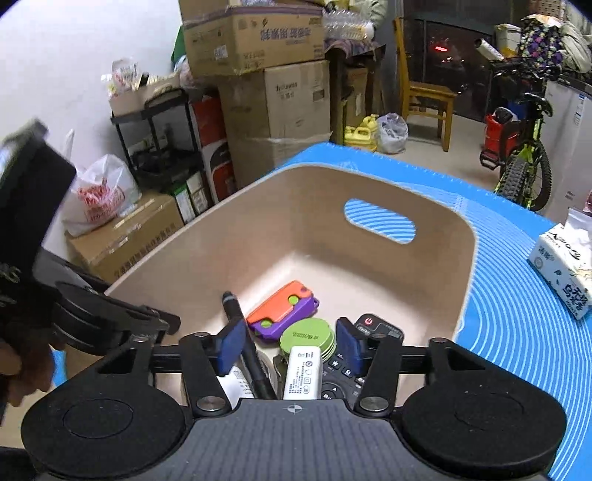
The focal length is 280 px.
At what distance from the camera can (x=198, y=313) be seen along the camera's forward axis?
10.10 inches

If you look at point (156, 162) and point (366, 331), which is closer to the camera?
point (366, 331)

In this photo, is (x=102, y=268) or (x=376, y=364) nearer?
(x=376, y=364)

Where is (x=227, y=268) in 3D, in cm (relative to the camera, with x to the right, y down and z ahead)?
(-6.8, 0.8, 26.8)

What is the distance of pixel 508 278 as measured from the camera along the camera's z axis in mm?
294

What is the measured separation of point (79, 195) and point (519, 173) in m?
1.297

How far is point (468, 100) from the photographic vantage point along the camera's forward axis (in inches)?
84.05

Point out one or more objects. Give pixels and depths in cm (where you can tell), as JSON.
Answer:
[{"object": "wooden chair", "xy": [425, 93], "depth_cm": 144.5}, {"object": "bin", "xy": [425, 207], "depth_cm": 23.0}, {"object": "charger", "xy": [301, 372], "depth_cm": 18.3}, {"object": "black shelf rack", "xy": [159, 141]}, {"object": "bicycle", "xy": [525, 163], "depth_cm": 48.9}]

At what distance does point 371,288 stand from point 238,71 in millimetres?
738

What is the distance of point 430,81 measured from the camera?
7.321 ft

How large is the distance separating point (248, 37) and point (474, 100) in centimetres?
270.1

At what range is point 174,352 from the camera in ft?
0.266

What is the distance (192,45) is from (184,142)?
417mm

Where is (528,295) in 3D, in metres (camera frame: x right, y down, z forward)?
(0.309, 0.048, 0.270)

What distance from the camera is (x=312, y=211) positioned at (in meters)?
0.308

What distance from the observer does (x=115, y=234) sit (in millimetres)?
807

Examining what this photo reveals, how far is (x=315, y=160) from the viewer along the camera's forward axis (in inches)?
21.63

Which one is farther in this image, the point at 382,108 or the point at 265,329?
the point at 382,108
